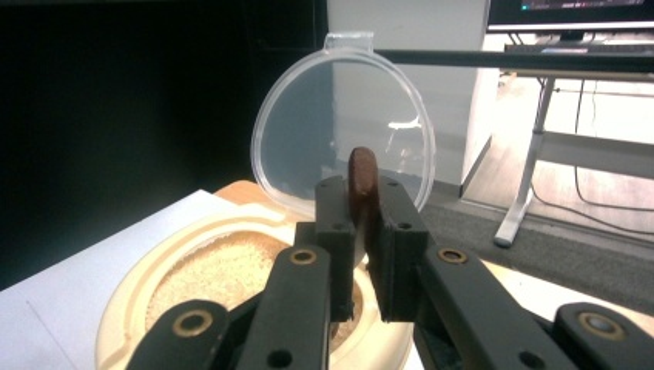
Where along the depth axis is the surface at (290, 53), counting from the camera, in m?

1.35 m.

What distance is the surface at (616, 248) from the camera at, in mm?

1451 mm.

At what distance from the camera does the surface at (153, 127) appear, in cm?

119 cm.

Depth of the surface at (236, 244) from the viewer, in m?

0.28 m.

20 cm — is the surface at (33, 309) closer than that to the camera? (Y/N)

N.

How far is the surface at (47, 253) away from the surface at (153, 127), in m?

0.51 m.

